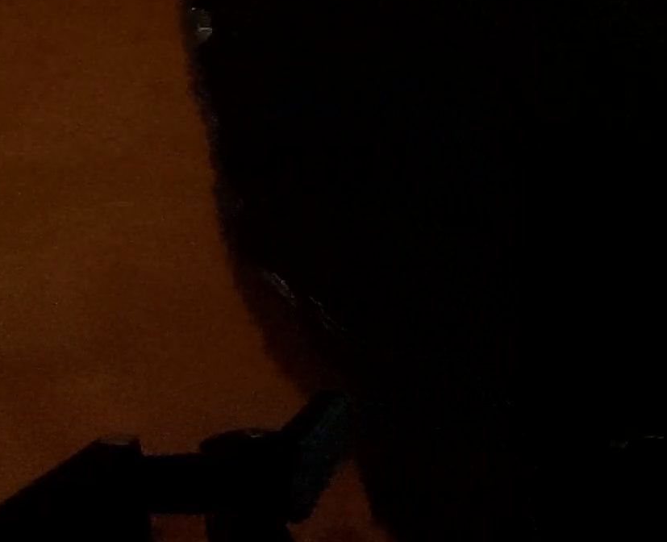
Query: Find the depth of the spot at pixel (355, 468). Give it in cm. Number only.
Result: 20.9
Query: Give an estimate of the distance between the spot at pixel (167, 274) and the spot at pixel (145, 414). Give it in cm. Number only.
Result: 6.5
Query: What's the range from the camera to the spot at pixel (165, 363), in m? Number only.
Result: 0.233
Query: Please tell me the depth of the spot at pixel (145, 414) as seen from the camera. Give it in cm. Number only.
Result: 21.9
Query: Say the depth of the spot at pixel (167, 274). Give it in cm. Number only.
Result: 25.8
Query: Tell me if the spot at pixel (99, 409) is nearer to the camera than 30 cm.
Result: Yes.
